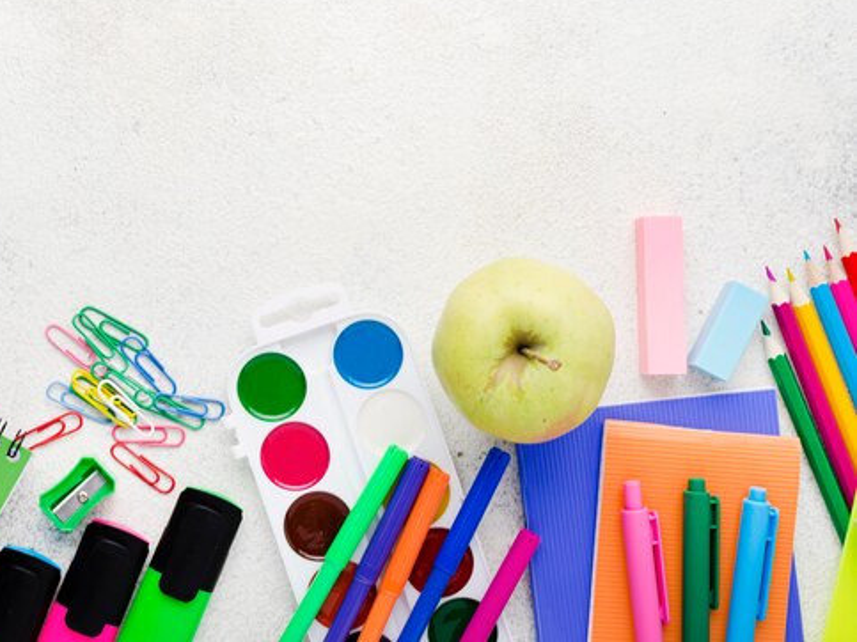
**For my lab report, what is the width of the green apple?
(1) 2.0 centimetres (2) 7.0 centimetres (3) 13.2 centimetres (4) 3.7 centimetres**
(2) 7.0 centimetres

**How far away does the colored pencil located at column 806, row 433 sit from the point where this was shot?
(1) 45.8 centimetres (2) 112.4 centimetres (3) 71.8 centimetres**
(3) 71.8 centimetres

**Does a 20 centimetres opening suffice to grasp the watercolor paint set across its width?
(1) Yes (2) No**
(1) Yes

